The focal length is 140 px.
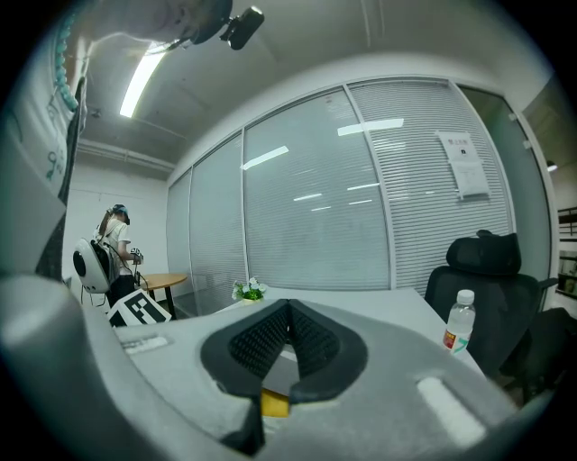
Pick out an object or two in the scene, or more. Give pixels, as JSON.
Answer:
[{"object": "person", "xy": [115, 248]}]

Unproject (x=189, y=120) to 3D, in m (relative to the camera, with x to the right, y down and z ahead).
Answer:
(-1.898, -2.088, 1.792)

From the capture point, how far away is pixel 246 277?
1.182 meters

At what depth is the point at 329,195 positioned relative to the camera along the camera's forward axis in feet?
2.992

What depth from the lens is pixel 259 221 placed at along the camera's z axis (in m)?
1.157

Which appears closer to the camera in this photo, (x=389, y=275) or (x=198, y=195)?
(x=389, y=275)

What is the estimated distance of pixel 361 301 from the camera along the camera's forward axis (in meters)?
0.628

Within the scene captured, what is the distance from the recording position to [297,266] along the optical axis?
987mm

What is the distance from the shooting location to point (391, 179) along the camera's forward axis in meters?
0.731

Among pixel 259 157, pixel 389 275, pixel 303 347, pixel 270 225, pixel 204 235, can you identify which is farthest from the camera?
pixel 204 235

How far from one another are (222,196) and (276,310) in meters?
1.573

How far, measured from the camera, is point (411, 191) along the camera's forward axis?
0.677 meters

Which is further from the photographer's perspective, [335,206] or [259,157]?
[259,157]

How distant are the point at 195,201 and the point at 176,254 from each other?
3.504 ft

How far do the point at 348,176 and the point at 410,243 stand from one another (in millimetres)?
591

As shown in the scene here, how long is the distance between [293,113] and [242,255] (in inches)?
56.75

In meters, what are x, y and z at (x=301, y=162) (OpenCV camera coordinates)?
(0.089, -0.541, 1.013)

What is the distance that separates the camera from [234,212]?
1294 millimetres
